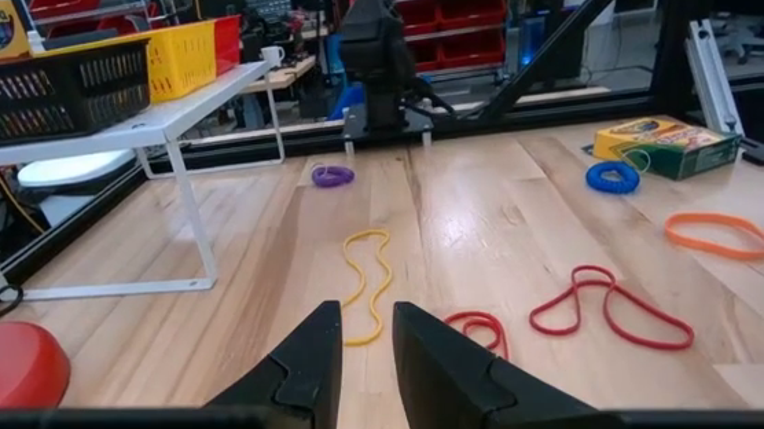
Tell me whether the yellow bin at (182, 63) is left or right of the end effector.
left
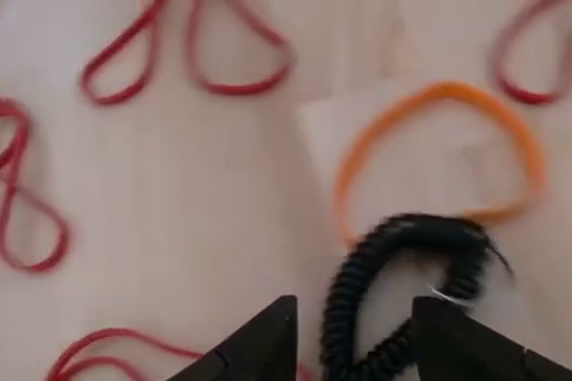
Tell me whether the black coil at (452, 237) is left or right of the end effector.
right
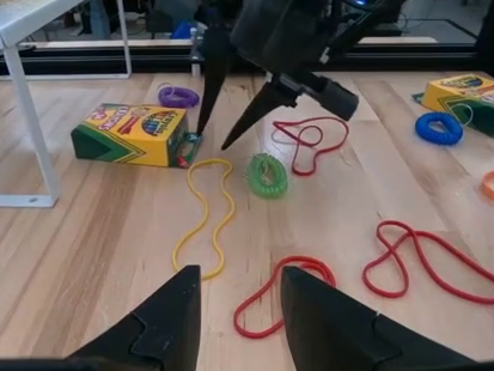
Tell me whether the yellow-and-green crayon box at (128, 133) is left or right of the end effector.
left
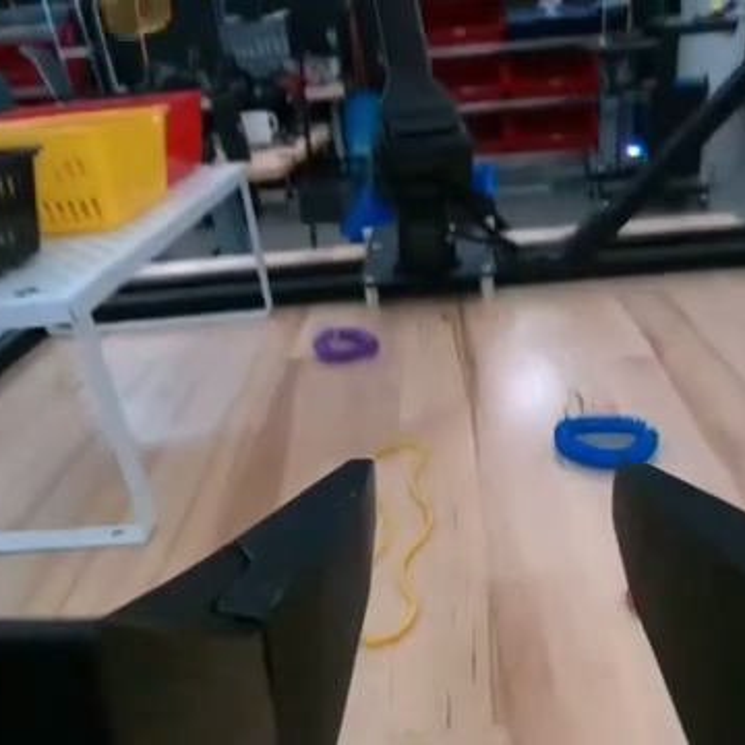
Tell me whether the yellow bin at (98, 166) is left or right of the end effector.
left
